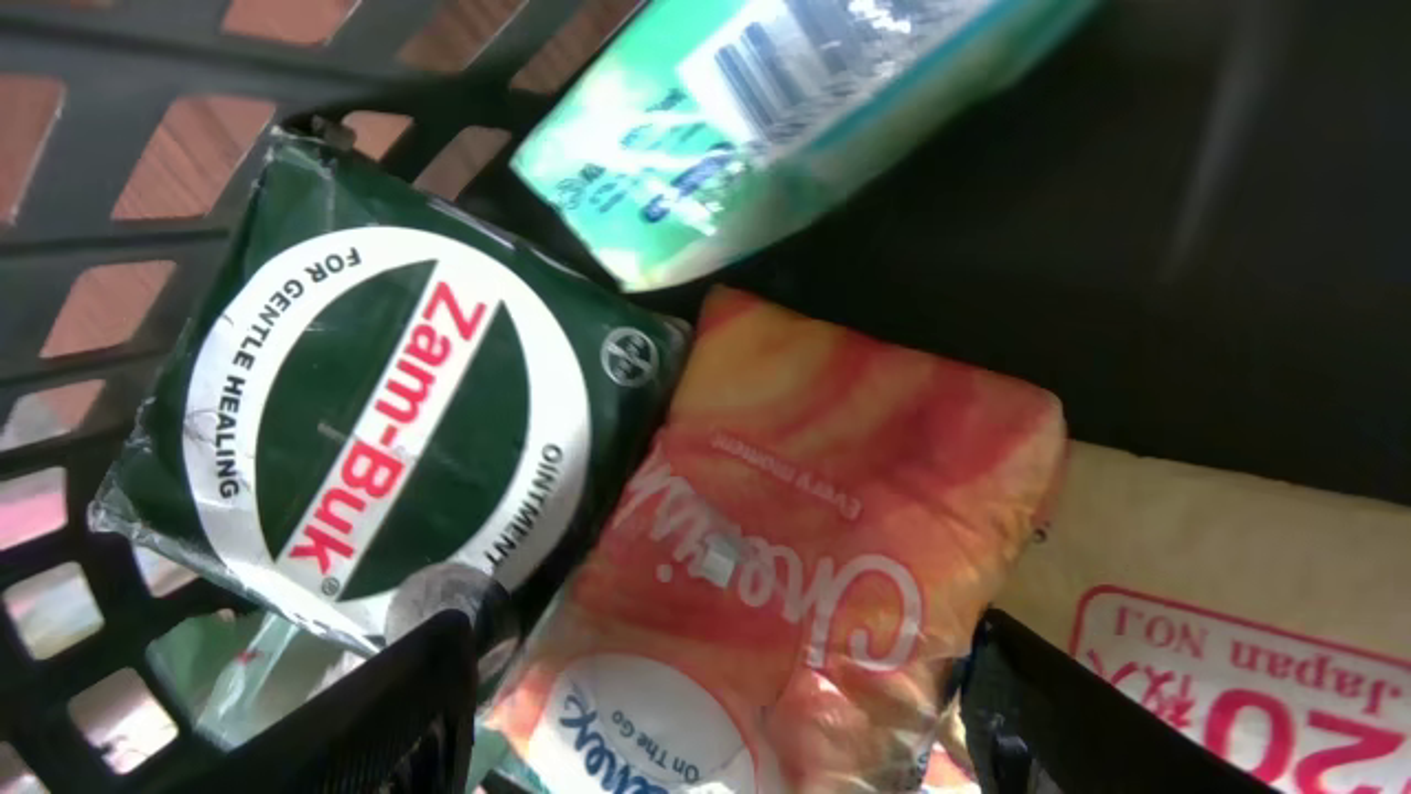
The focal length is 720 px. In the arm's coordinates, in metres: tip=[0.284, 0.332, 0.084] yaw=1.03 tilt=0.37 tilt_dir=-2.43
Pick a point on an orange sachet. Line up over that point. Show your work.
Orange sachet: pixel (838, 550)
Where the gripper would land: (702, 651)
Offset right in the image ≈ 0.016 m
Offset up in the image ≈ 0.019 m
Image right, in the arm's axes = (cos(yaw), sin(yaw)) = (cos(1.03), sin(1.03)) = (0.515, 0.857)
Image up, in the arm's axes = (-sin(yaw), cos(yaw)) = (-0.857, 0.515)
Move = offset right × image right + offset up × image up = 0.016 × (0.515, 0.857) + 0.019 × (-0.857, 0.515) = (-0.008, 0.023) m
New position = tip + move = (0.284, 0.332) + (-0.008, 0.023) = (0.276, 0.355) m
Length of the move = √((-0.008)² + 0.023²) = 0.024 m
Lined up before the move (within 0.02 m)? 0.024 ≥ 0.02, so no
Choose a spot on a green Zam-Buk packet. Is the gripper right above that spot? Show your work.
Green Zam-Buk packet: pixel (378, 420)
Where the gripper would land: (702, 651)
Offset right in the image ≈ -0.047 m
Offset up in the image ≈ 0.028 m
Image right, in the arm's axes = (cos(yaw), sin(yaw)) = (cos(1.03), sin(1.03)) = (0.515, 0.857)
Image up, in the arm's axes = (-sin(yaw), cos(yaw)) = (-0.857, 0.515)
Move = offset right × image right + offset up × image up = -0.047 × (0.515, 0.857) + 0.028 × (-0.857, 0.515) = (-0.048, -0.026) m
New position = tip + move = (0.284, 0.332) + (-0.048, -0.026) = (0.236, 0.306) m
Length of the move = √((-0.048)² + (-0.026)²) = 0.055 m
Lined up (within 0.02 m)? 0.055 ≥ 0.02, so no
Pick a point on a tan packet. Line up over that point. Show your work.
Tan packet: pixel (1235, 596)
Where the gripper would land: (702, 651)
Offset right in the image ≈ 0.065 m
Offset up in the image ≈ 0.008 m
Image right, in the arm's axes = (cos(yaw), sin(yaw)) = (cos(1.03), sin(1.03)) = (0.515, 0.857)
Image up, in the arm's axes = (-sin(yaw), cos(yaw)) = (-0.857, 0.515)
Move = offset right × image right + offset up × image up = 0.065 × (0.515, 0.857) + 0.008 × (-0.857, 0.515) = (0.027, 0.060) m
New position = tip + move = (0.284, 0.332) + (0.027, 0.060) = (0.311, 0.392) m
Length of the move = √(0.027² + 0.060²) = 0.066 m
Lined up before the move (within 0.02 m)? 0.066 ≥ 0.02, so no
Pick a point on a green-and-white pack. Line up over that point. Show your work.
Green-and-white pack: pixel (770, 111)
Where the gripper would land: (702, 651)
Offset right in the image ≈ 0.002 m
Offset up in the image ≈ 0.067 m
Image right, in the arm's axes = (cos(yaw), sin(yaw)) = (cos(1.03), sin(1.03)) = (0.515, 0.857)
Image up, in the arm's axes = (-sin(yaw), cos(yaw)) = (-0.857, 0.515)
Move = offset right × image right + offset up × image up = 0.002 × (0.515, 0.857) + 0.067 × (-0.857, 0.515) = (-0.056, 0.036) m
New position = tip + move = (0.284, 0.332) + (-0.056, 0.036) = (0.228, 0.368) m
Length of the move = √((-0.056)² + 0.036²) = 0.067 m
Lined up before the move (within 0.02 m)? 0.067 ≥ 0.02, so no
